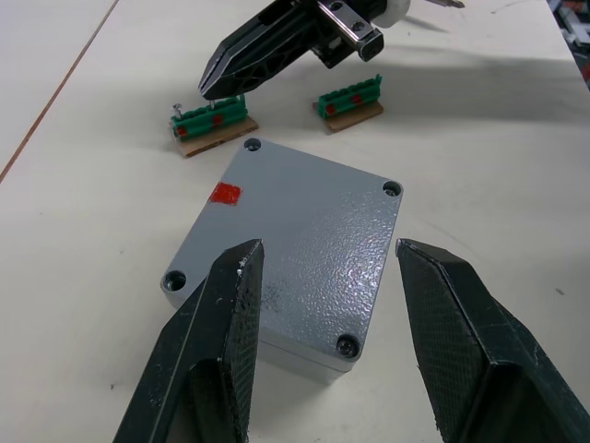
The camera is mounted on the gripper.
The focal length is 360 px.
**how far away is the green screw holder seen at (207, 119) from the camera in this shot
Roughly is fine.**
0.22 m

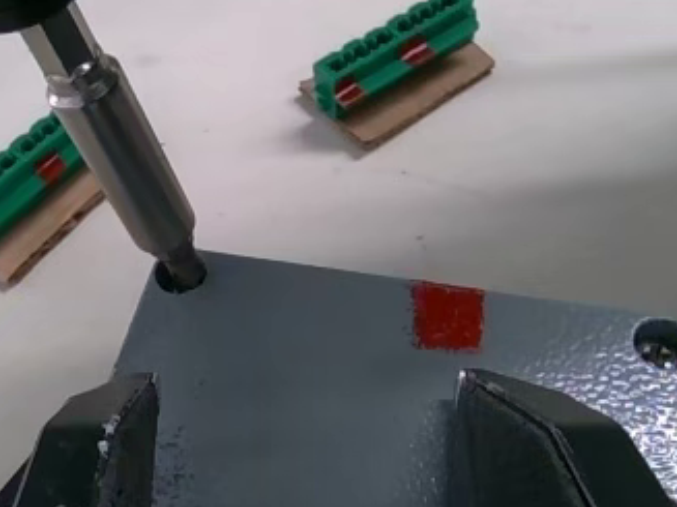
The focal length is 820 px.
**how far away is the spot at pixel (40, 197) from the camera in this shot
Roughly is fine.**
0.19 m

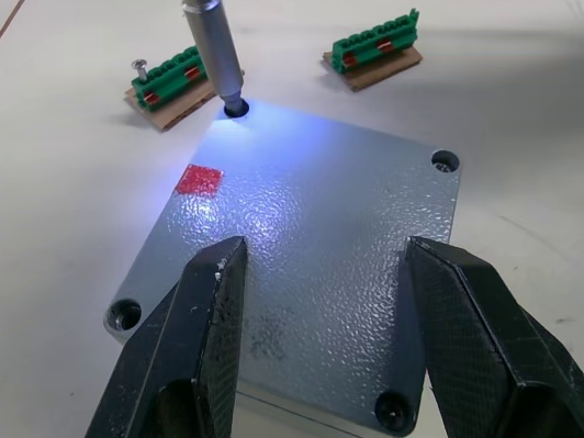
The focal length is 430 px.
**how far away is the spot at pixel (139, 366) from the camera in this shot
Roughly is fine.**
0.06 m

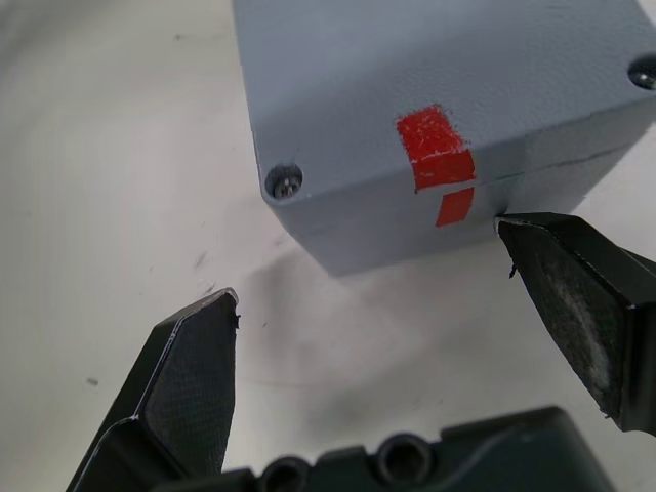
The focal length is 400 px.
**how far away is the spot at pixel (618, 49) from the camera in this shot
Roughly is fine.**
0.07 m

